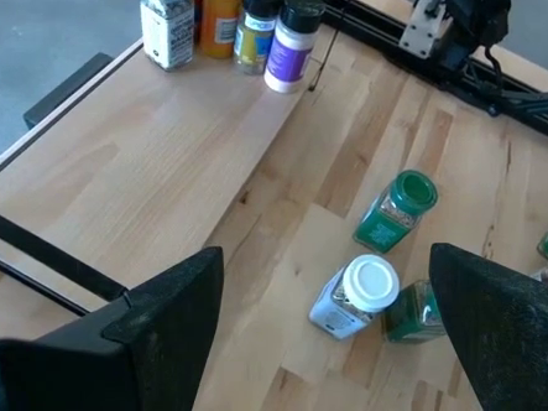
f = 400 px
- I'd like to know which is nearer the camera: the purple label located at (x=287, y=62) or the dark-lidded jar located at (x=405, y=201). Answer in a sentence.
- Between the purple label located at (x=287, y=62) and the dark-lidded jar located at (x=405, y=201), the one closer to the camera is the dark-lidded jar.
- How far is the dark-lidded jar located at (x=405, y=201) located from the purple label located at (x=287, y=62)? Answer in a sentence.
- The real-world distance between the dark-lidded jar located at (x=405, y=201) and the purple label located at (x=287, y=62) is approximately 20.6 centimeters.
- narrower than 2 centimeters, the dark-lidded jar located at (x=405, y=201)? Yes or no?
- No.
